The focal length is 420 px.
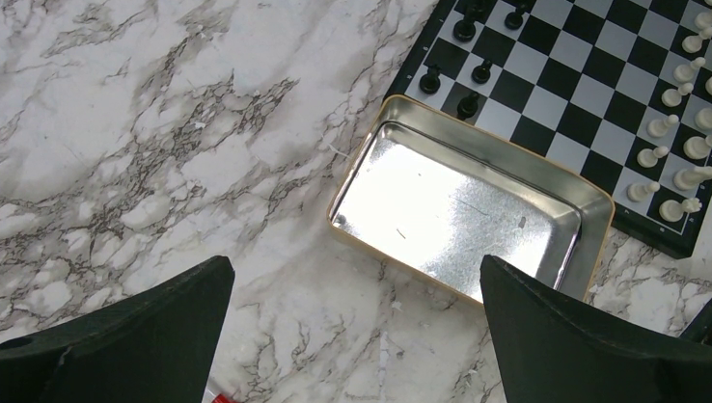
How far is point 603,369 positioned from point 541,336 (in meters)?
0.026

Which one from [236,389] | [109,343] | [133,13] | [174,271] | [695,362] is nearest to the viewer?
[695,362]

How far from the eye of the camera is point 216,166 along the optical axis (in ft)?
1.157

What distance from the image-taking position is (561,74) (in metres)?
0.360

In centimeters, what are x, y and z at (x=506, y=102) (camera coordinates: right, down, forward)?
(12.8, -8.4, 35.3)

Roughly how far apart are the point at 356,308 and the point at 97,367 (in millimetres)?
259

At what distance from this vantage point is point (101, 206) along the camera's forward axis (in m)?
0.343

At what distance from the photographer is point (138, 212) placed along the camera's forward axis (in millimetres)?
342

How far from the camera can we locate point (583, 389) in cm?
7.5

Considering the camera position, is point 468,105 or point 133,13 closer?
point 468,105

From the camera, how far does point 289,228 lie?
340mm

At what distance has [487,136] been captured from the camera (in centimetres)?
31.6

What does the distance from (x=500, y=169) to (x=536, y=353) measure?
270mm

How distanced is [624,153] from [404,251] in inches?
8.09

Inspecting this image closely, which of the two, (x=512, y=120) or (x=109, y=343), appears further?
(x=512, y=120)

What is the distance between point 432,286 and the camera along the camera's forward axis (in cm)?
33.0

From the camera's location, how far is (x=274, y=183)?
350mm

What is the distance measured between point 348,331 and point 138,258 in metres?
0.174

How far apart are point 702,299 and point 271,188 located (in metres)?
0.371

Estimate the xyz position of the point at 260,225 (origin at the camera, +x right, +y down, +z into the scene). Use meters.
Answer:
(-0.077, 0.019, 0.341)

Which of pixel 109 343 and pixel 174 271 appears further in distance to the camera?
pixel 174 271

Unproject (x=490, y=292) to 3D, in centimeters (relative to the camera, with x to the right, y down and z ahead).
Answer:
(4.4, 3.0, 13.4)

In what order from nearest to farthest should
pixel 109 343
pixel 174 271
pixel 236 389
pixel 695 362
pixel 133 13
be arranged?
pixel 695 362 < pixel 109 343 < pixel 236 389 < pixel 174 271 < pixel 133 13
